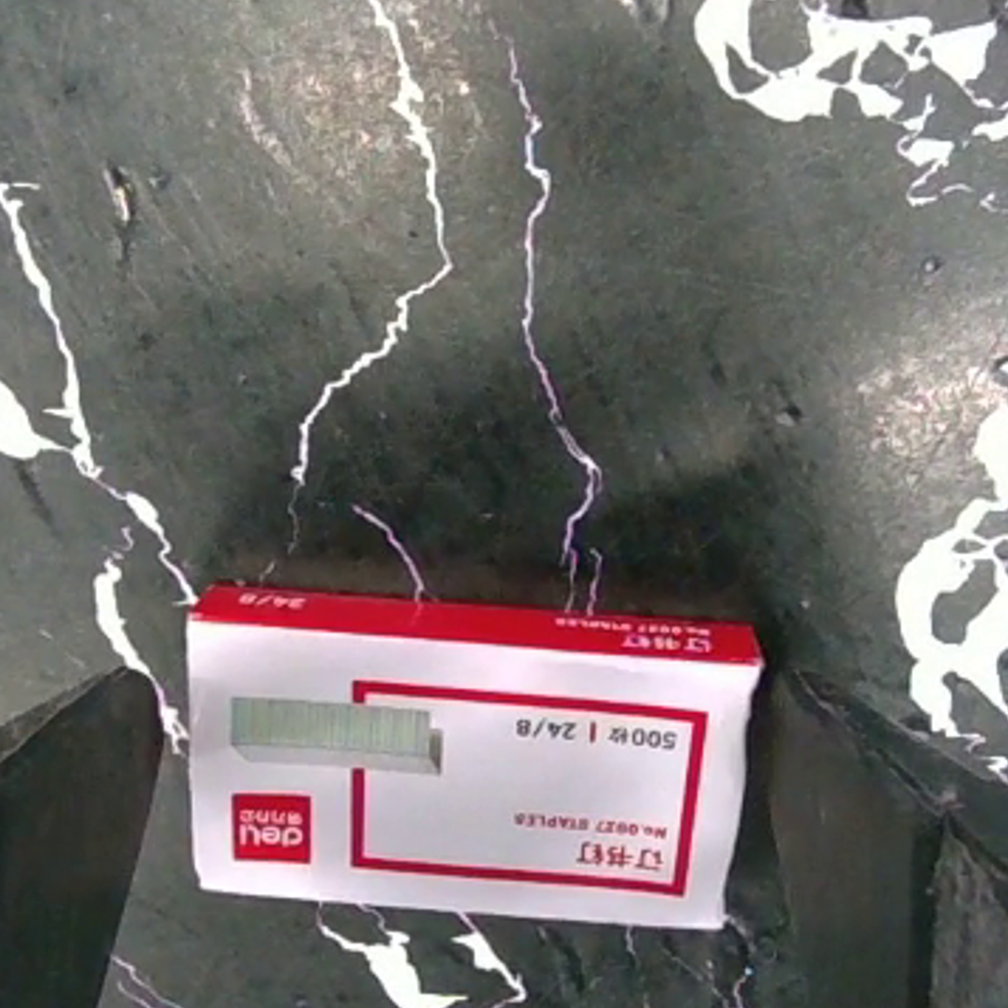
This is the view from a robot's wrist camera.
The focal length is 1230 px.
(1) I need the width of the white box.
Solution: Approx. 40 millimeters
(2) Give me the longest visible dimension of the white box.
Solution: Approx. 68 millimeters
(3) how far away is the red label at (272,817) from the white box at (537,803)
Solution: Approx. 34 millimeters
